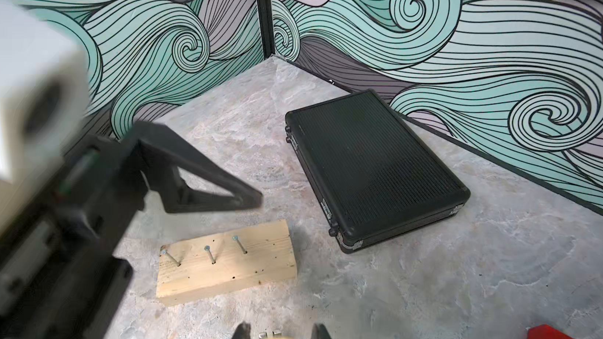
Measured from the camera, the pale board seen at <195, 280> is 35.6 centimeters away.
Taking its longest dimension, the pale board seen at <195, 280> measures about 20.3 centimeters.
